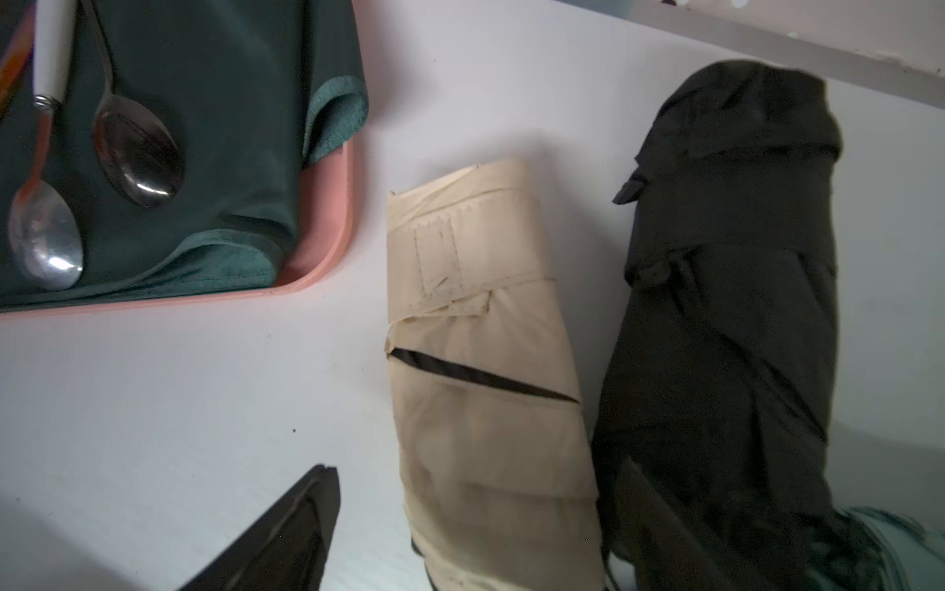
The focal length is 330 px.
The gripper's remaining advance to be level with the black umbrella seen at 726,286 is 0.030 m.
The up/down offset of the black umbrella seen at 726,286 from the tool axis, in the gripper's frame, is 0.044 m up.
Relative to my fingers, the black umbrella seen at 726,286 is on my right.
